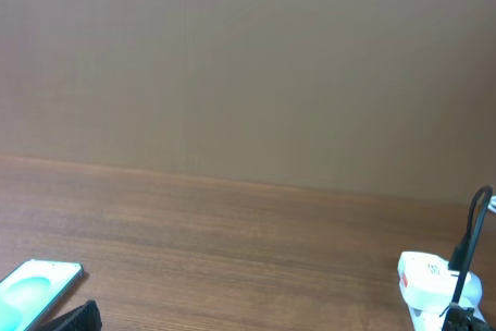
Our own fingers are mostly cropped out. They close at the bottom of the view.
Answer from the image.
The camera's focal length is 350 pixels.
the phone left-right offset from the jaws (cm; use signs: + is right) = -24.2
the phone distance to camera (cm) = 33.5
